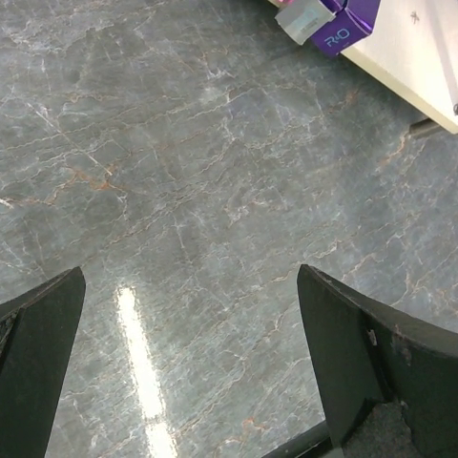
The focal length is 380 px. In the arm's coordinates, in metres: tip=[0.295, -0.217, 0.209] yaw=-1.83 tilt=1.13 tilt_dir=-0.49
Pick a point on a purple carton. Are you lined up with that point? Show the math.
Purple carton: at (353, 24)
Going straight down, the gripper lands at: (95, 292)
Error right in the image ≈ 0.207 m
Error up in the image ≈ 0.248 m
Image right, in the arm's axes = (cos(yaw), sin(yaw)) = (cos(-1.83), sin(-1.83)) = (-0.256, -0.967)
Image up, in the arm's axes = (-sin(yaw), cos(yaw)) = (0.967, -0.256)
Move = error right × image right + error up × image up = 0.207 × (-0.256, -0.967) + 0.248 × (0.967, -0.256) = (0.187, -0.264) m
New position = tip + move = (0.295, -0.217) + (0.187, -0.264) = (0.482, -0.481) m
Distance to move = √(0.187² + (-0.264)²) = 0.324 m
Lined up (within 0.02 m)? 0.324 ≥ 0.02, so no
